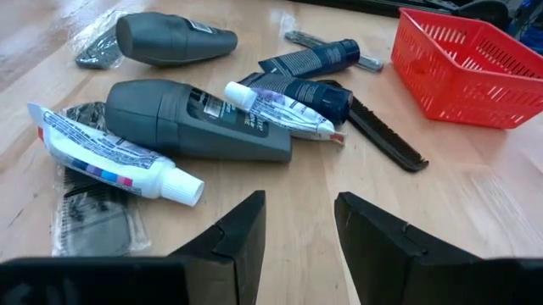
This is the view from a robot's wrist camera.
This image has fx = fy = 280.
Query: If the gripper swept sideways toward the black comb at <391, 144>, which of its sides, right or left, would the gripper reach last, as seen from the camera?
Result: right
Query: Swiping on a touchscreen showing this image from the dark grey bottle at <163, 39> straight over to the black comb, would the swipe go left or right?
Result: right
Query: Holding the white toothpaste tube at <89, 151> still, which way must the gripper be shifted, right or left as the camera sees it, to end up at the white toothpaste tube?
Result: left
Query: If a marble started at the white toothpaste tube and rolled straight toward the right edge of the photo, would it cross the photo's centre line?
Result: yes
Query: Would shifting the gripper slightly rightward, as seen by the camera, bring it nearer to the dark grey bottle at <163, 39>?
Result: no
